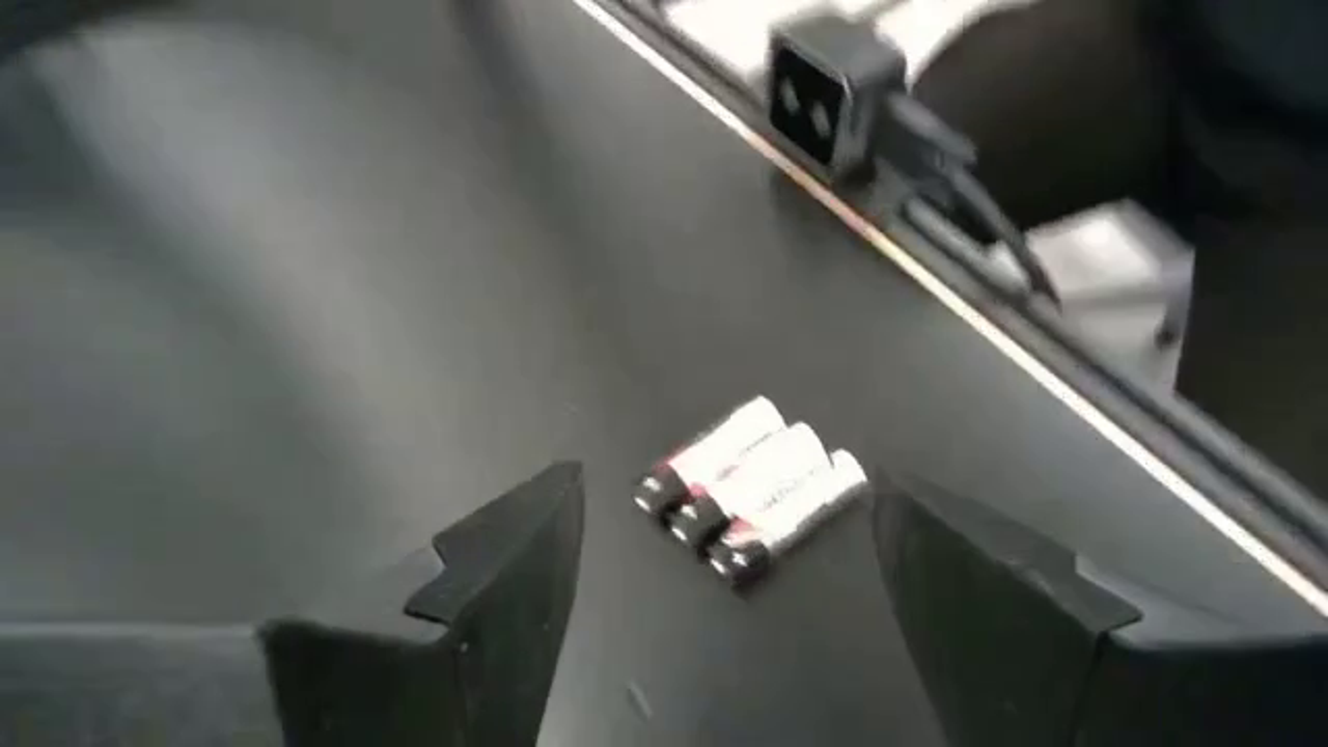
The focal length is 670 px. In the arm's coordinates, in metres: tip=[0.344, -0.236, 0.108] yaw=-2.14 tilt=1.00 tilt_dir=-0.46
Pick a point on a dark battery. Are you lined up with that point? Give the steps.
Dark battery: pixel (785, 457)
Going straight down, the gripper lands at: (769, 661)
Gap right in the image ≈ 0.011 m
Gap up in the image ≈ 0.061 m
Image right, in the arm's axes = (cos(yaw), sin(yaw)) = (cos(-2.14), sin(-2.14)) = (-0.539, -0.842)
Image up, in the arm's axes = (-sin(yaw), cos(yaw)) = (0.842, -0.539)
Move = gap right × image right + gap up × image up = 0.011 × (-0.539, -0.842) + 0.061 × (0.842, -0.539) = (0.045, -0.042) m
Target = tip + move = (0.344, -0.236) + (0.045, -0.042) = (0.389, -0.278) m
Length of the move = √(0.045² + (-0.042)²) = 0.062 m
Lined up (within 0.02 m)? 0.062 ≥ 0.02, so no
